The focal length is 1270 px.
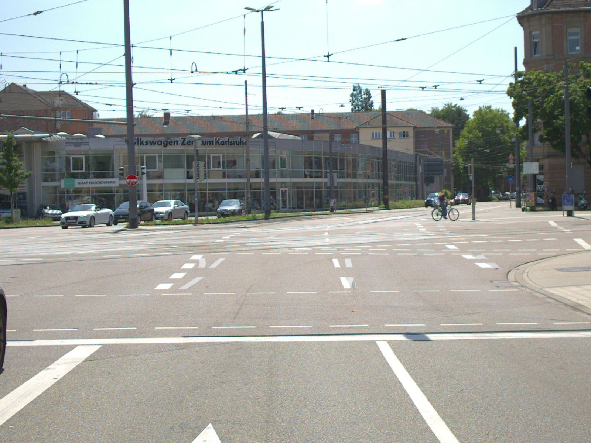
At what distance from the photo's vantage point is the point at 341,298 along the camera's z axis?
66.0 ft

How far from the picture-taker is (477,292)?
2151cm

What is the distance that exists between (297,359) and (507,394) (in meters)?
2.82

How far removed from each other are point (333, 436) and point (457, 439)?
0.81m

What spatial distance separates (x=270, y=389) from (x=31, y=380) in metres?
2.15

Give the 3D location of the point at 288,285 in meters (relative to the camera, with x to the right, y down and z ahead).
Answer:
(-0.13, 1.16, 22.92)

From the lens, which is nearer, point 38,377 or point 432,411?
point 432,411

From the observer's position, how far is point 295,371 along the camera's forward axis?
11.6 meters

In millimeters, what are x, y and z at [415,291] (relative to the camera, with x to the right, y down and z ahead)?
(2032, 1181, 21369)

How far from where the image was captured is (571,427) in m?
8.67

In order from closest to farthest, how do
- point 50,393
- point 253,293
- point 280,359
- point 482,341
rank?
point 50,393 < point 280,359 < point 482,341 < point 253,293

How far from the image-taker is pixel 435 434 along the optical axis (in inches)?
328

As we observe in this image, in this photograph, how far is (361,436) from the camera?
27.6 ft

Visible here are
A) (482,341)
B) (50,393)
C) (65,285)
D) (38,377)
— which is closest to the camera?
(50,393)

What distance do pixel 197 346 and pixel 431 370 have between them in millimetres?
2914

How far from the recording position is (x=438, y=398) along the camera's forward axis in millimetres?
10044

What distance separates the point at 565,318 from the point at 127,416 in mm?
8872

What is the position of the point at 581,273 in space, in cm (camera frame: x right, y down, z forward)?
(567, 102, 2505)

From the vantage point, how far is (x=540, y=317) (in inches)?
662

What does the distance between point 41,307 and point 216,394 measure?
893 centimetres

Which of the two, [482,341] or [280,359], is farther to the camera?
[482,341]

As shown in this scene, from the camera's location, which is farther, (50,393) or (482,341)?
(482,341)

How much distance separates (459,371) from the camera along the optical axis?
454 inches
